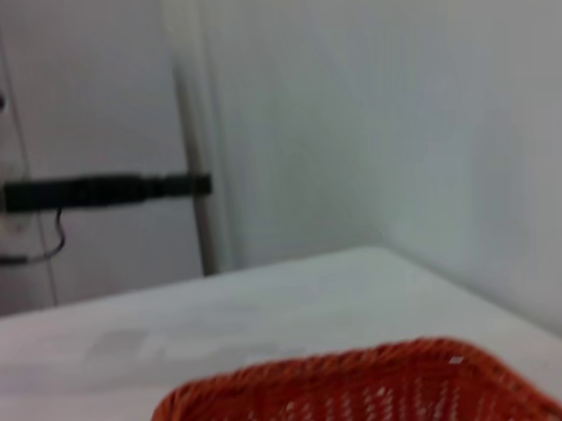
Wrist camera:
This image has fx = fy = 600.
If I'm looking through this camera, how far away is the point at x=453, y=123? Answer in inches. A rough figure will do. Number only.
27
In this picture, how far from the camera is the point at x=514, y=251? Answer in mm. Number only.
645
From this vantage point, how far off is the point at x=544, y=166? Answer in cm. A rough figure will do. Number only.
59
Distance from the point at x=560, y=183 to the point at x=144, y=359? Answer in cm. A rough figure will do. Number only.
45
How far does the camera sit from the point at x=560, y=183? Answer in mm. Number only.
572
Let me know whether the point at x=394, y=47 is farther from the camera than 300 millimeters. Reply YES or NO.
YES
